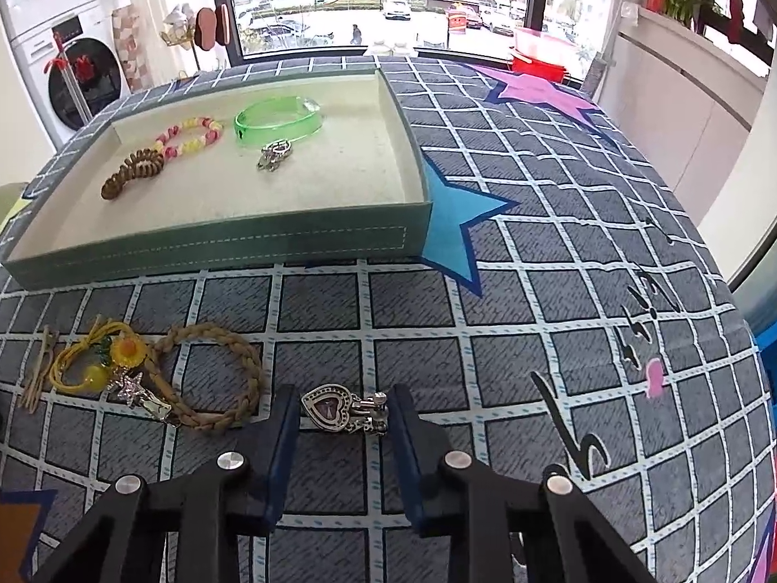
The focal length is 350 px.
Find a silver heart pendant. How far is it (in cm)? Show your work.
Location: (327, 403)
Endpoints: (326, 384), (326, 431)
Span in pixels = 431 - 384 = 47 px
Physical span ~ 1.9 cm
Depth = focal length * physical span / span in pixels = 350 * 1.9 / 47 = 14.1 cm
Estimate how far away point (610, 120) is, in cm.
30.3
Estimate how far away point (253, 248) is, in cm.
16.5
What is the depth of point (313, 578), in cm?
9.7
